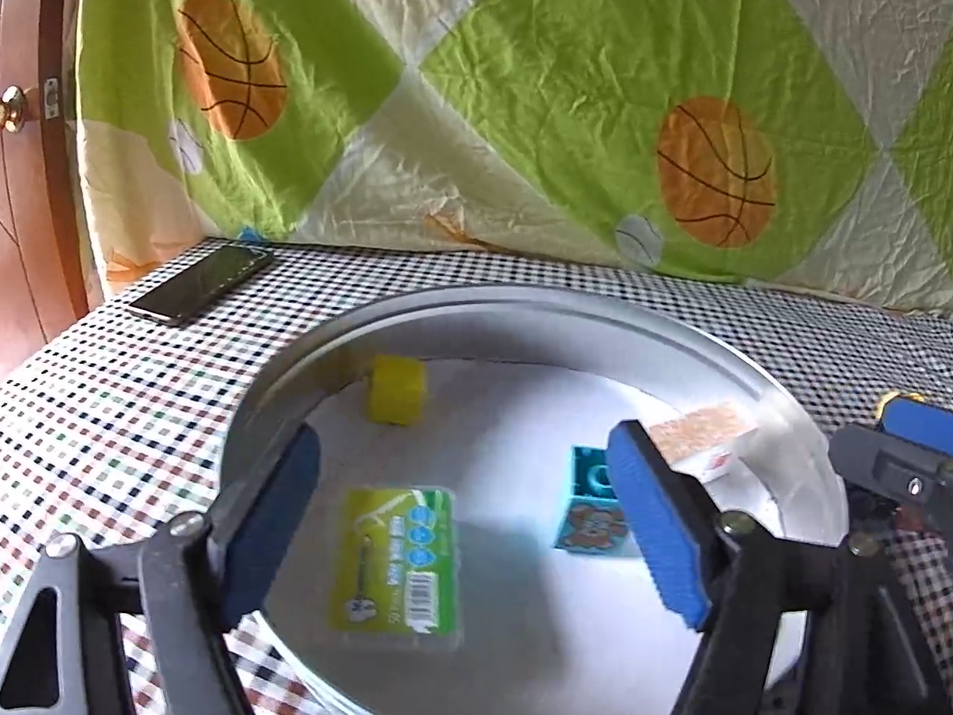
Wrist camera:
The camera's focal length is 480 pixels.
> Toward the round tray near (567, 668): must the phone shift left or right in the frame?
Right
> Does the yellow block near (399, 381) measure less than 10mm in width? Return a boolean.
False
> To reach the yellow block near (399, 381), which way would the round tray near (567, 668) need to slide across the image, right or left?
Left
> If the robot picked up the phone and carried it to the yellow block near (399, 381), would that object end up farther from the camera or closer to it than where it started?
Closer
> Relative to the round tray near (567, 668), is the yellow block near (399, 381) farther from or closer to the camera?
Farther
